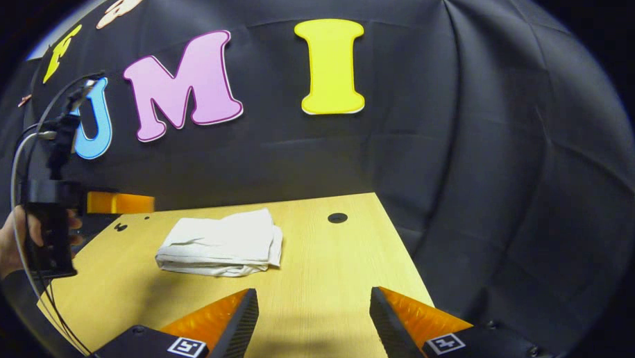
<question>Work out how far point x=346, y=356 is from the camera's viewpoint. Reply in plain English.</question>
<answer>214 millimetres, roughly.</answer>
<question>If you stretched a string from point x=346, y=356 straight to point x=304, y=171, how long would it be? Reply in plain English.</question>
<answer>Roughly 546 millimetres in a straight line.</answer>
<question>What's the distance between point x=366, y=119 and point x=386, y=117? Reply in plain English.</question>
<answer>approx 59 millimetres</answer>
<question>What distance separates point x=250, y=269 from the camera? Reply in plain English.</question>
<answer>Somewhere near 418 millimetres.</answer>
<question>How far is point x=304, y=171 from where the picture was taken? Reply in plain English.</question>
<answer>Looks like 659 millimetres.</answer>
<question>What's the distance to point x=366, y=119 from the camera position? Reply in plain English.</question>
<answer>Roughly 582 millimetres from the viewpoint.</answer>
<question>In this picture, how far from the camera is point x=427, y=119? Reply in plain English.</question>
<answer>The camera is 569 millimetres from point x=427, y=119.</answer>
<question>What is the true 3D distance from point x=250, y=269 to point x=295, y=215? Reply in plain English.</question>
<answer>Best guess: 244 millimetres.</answer>
